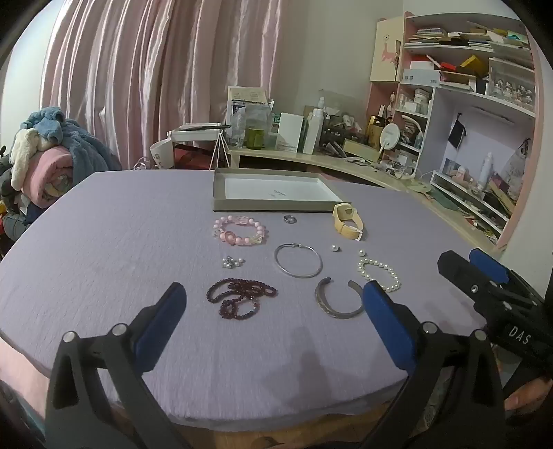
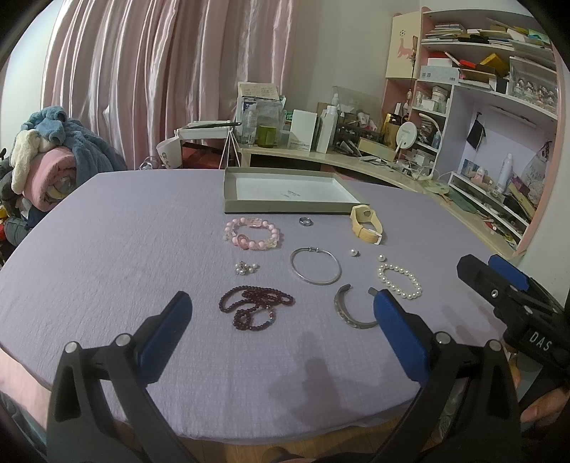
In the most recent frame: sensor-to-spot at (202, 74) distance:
85.1 centimeters.
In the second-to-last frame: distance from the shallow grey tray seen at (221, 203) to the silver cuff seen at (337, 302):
26.3 centimeters.
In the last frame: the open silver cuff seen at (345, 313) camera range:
23.1 centimeters.
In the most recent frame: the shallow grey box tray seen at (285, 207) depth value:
39.9 centimeters.
